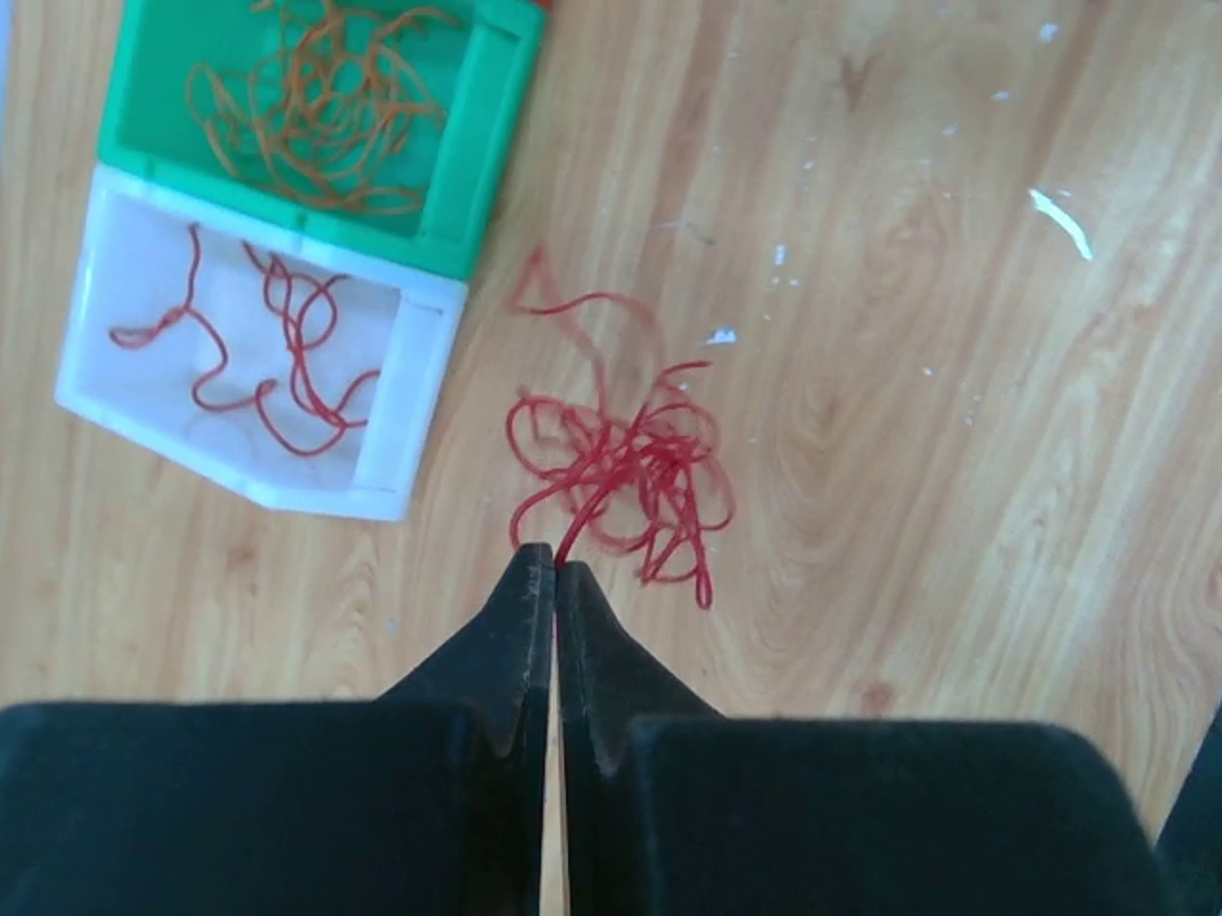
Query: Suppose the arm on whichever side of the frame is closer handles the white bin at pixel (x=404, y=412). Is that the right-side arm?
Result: no
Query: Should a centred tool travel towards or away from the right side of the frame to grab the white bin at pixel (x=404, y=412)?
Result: away from
